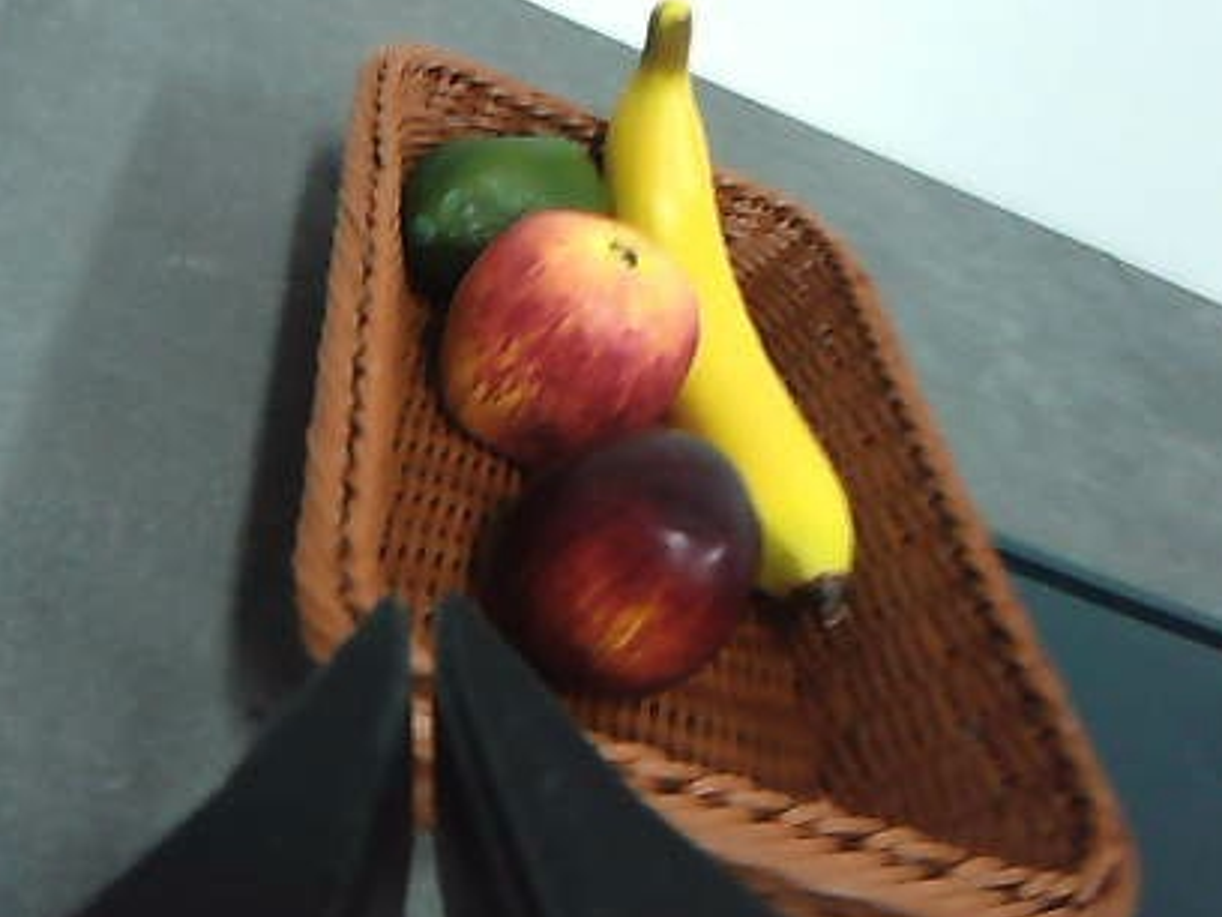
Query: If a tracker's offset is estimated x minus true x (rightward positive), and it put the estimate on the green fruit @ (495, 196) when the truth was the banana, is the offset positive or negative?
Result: negative
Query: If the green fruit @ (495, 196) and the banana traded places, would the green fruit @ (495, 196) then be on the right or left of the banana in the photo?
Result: right
